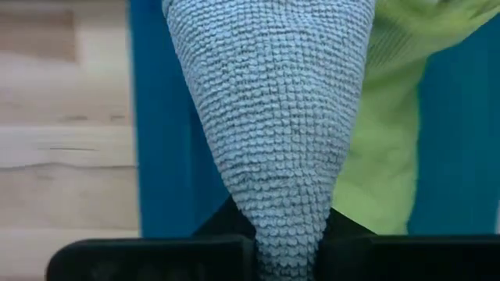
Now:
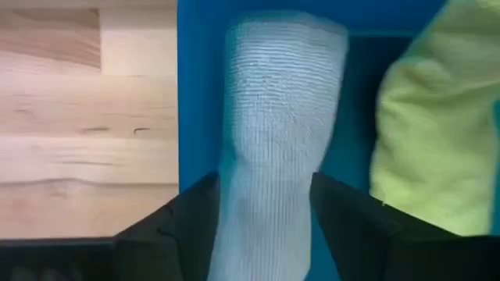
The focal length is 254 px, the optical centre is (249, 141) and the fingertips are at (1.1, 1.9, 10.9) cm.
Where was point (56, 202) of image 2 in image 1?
[46, 184]
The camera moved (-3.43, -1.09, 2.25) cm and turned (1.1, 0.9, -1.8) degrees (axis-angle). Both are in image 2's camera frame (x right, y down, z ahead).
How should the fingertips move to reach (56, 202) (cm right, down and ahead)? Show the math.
Same point in image 1: (46, 184)
Lens distortion: small
With the camera's turn undone = (46, 184) rotated by (-1.1, -0.9, 1.8) degrees = (37, 183)
Shift in x = 37 − 56 = -19 px
Pixels from centre = 37 − 249 = -212 px
Depth = (focal length × move right − pixels from centre × move ahead) ÷ shift = (254 × (-3.43) − (-212) × 2.25) ÷ (-19) = (-871.22 − (-477)) ÷ (-19) = -394.22 ÷ (-19) = 20.7 cm
Right of the camera ≈ -16.0 cm
Down from the camera ≈ 5.0 cm
From the fingertips = (right, down, depth) − fingertips = (-16.0, 5.0, 20.7) − (1.1, 1.9, 10.9) = (-17.1, 3.1, 9.8) cm
Between the fingers? no
